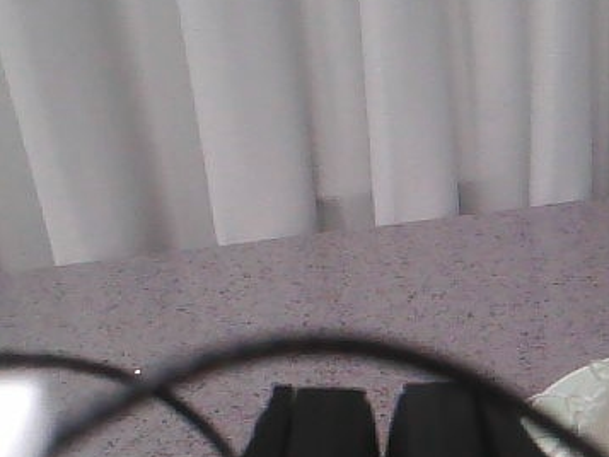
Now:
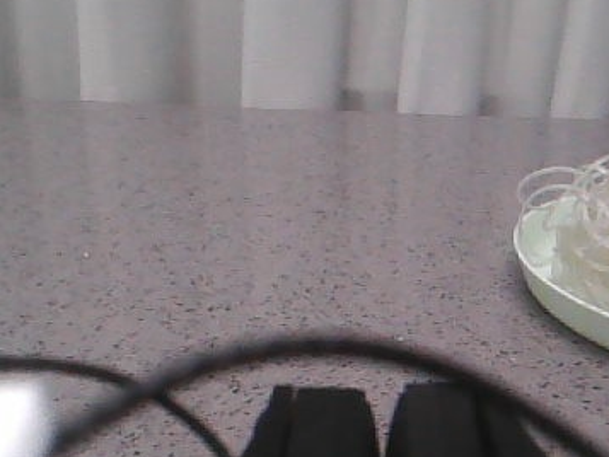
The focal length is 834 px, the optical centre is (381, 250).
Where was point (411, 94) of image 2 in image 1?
[388, 206]
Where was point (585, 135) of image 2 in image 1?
[571, 231]
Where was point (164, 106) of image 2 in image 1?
[140, 258]
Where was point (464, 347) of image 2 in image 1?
out of view
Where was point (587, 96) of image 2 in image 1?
[567, 179]
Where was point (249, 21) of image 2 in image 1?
[212, 162]
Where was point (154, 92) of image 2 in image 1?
[128, 242]
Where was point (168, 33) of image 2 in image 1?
[132, 181]
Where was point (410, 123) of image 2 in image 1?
[391, 242]
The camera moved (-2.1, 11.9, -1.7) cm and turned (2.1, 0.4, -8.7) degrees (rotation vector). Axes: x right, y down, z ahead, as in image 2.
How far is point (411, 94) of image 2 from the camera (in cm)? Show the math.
Match in image 1: (388, 206)
Lens distortion: small
With the camera's turn undone = (388, 206) rotated by (-2.1, -0.4, 8.7) degrees = (386, 238)
Parallax in y = 238 - 94 = 144 px
Pixels from centre = 238 - 250 = -12 px
Depth = (focal length * move down - pixels from centre * move ahead) / parallax = (834 * 11.9 - (-12) * (-1.7)) / 144 = (9924.6 - 20.4) / 144 = 9904.2 / 144 = 68.8 cm
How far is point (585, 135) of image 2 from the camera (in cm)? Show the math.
Match in image 1: (571, 231)
Lens distortion: small
With the camera's turn undone = (571, 231) rotated by (-2.1, -0.4, 8.7) degrees = (563, 290)
Parallax in y = 290 - 135 = 155 px
Pixels from centre = 290 - 250 = 40 px
Depth = (focal length * move down - pixels from centre * move ahead) / parallax = (834 * 11.9 - 40 * (-1.7)) / 155 = (9924.6 - (-68)) / 155 = 9992.6 / 155 = 64.5 cm
